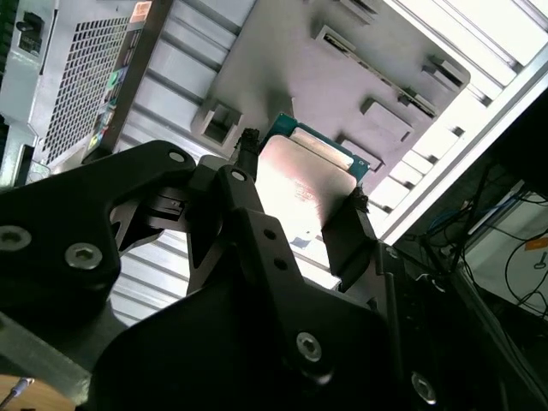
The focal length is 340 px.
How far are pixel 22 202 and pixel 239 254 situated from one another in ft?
0.153

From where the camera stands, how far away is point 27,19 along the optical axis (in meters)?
0.167

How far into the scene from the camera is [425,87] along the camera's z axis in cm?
34.2

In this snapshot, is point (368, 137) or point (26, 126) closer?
point (26, 126)

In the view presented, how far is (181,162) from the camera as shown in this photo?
10.5cm

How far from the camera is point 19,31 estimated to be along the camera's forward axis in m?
0.170

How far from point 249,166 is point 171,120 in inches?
10.57

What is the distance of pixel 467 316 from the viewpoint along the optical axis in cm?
10.0

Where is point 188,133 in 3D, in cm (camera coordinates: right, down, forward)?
(-9.2, -7.8, 37.4)

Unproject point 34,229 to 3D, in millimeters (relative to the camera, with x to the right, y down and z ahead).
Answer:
(-45, 5, 63)

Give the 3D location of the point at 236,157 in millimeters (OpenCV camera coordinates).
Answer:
(-14, -18, 132)

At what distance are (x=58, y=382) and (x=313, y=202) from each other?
110 millimetres

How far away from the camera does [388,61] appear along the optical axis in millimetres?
329

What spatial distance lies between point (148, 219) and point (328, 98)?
0.286 metres

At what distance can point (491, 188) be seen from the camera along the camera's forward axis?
4.460 ft

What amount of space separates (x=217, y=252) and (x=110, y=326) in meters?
0.034

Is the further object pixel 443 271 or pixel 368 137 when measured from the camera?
pixel 443 271

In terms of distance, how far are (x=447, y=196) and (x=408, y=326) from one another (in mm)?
1484

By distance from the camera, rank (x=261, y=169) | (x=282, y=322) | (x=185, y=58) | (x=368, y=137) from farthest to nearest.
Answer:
(x=368, y=137)
(x=185, y=58)
(x=261, y=169)
(x=282, y=322)

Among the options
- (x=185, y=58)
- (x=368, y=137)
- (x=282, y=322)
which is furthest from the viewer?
(x=368, y=137)

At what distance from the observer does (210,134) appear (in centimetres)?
33.4

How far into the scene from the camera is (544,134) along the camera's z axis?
3.535ft

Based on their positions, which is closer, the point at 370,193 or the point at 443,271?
the point at 370,193
